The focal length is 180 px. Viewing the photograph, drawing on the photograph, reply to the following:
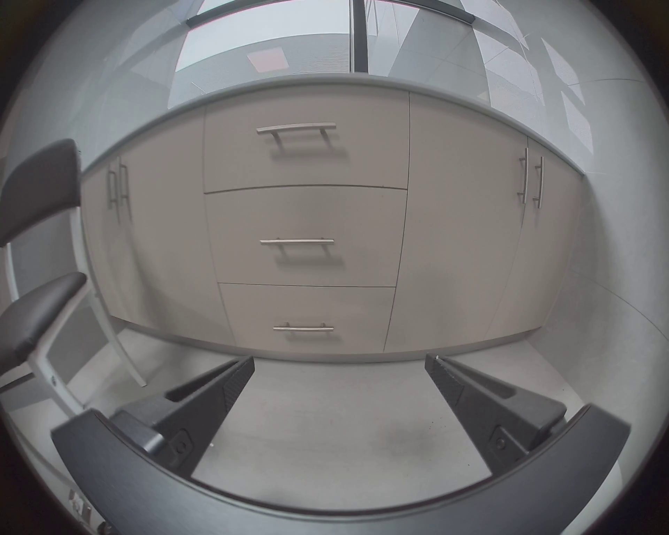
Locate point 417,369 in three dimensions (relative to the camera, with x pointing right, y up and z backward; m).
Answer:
(0.295, -0.357, -0.554)

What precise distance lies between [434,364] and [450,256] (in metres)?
0.390

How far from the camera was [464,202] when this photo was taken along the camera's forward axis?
0.342 metres

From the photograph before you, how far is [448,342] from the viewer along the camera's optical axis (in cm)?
49.0

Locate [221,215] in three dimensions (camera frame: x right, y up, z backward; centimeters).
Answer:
(-25.6, 11.8, -35.9)

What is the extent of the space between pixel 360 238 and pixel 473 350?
68.6cm

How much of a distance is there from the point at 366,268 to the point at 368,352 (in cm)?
26.7

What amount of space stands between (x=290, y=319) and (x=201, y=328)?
31.6cm

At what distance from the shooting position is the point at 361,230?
0.371 metres

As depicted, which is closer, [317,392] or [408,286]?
[408,286]

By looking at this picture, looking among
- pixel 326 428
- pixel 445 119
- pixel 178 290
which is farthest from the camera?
pixel 178 290

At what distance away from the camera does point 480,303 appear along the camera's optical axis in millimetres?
437

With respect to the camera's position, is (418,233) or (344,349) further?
(344,349)

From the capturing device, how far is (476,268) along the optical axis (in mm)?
398

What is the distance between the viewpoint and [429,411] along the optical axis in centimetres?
39.9

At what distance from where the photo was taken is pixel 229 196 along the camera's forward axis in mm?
345

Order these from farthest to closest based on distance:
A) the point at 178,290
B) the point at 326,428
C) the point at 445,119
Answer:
the point at 178,290 → the point at 326,428 → the point at 445,119

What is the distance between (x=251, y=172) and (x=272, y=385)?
0.594 metres

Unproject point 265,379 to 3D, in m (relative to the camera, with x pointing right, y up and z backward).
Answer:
(-0.224, -0.365, -0.510)

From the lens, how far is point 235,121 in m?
0.286

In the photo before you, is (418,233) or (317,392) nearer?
(418,233)

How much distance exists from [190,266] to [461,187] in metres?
0.693

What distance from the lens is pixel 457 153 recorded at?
0.304 meters
